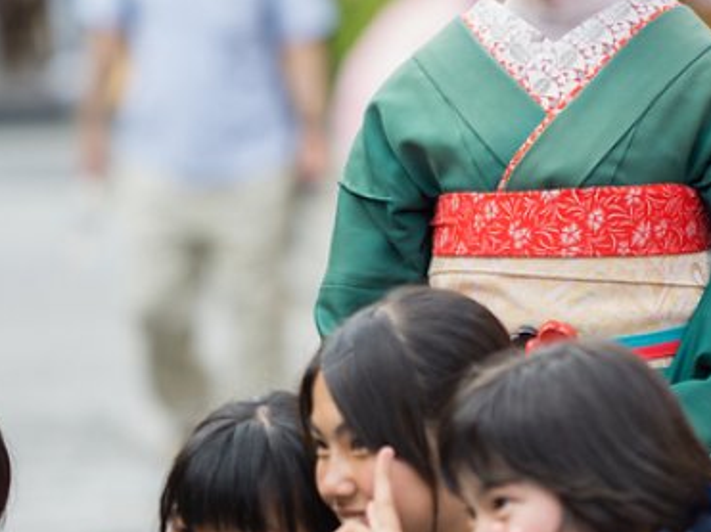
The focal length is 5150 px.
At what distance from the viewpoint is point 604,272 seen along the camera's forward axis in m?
7.01

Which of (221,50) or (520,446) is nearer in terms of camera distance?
(520,446)

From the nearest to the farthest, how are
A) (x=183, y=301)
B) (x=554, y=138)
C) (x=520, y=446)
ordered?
(x=520, y=446)
(x=554, y=138)
(x=183, y=301)

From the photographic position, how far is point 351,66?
23414 millimetres

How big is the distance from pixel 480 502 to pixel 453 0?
16982 millimetres

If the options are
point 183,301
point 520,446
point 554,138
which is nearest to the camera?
point 520,446

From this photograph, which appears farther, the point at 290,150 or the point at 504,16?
the point at 290,150

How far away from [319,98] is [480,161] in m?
8.86

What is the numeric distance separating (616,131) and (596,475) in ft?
4.46

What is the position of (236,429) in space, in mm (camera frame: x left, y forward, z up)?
(154, 6705, -213)

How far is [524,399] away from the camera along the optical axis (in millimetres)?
5730

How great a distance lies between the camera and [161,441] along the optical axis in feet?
55.1

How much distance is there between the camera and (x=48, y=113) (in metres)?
41.1

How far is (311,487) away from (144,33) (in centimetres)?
892

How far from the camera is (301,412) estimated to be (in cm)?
660

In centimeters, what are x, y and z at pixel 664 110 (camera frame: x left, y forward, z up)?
(-42, 703, 21)

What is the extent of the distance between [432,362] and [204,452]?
1.52 feet

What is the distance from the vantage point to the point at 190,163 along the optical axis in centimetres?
1513

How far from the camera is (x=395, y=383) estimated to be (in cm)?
626

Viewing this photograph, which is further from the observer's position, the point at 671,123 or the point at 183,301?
the point at 183,301

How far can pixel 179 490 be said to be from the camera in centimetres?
664

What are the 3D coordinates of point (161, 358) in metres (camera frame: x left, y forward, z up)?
(0.57, 15.25, -0.27)

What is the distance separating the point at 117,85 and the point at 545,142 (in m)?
9.81
